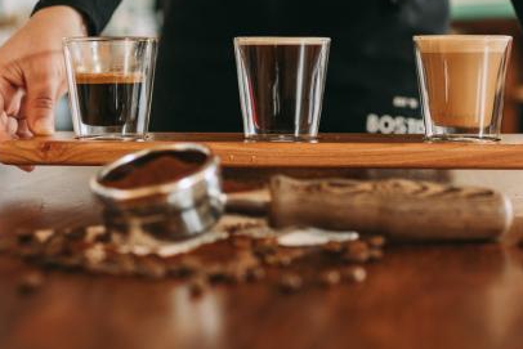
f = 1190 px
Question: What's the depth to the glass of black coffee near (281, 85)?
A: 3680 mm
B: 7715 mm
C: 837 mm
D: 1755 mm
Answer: C: 837 mm

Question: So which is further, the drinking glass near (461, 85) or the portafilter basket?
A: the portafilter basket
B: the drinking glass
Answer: B: the drinking glass

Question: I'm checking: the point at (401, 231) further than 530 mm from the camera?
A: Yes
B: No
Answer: A: Yes

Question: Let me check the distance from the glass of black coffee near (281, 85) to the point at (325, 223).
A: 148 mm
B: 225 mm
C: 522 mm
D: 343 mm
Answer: A: 148 mm

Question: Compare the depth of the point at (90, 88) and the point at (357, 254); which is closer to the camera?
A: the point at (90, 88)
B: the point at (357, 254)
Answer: B: the point at (357, 254)

